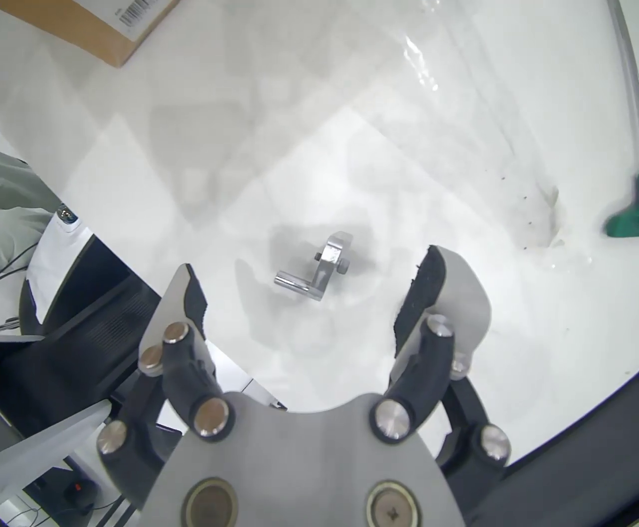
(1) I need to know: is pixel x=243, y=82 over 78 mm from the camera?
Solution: Yes
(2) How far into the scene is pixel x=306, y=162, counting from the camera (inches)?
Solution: Around 6.1 in.
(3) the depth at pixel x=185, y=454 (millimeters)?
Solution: Somewhere near 51 mm.
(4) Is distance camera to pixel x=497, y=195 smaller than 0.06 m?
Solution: No
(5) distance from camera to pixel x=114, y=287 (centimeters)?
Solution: 53.0 cm.
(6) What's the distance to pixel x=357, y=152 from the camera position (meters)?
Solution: I'd say 0.148 m.
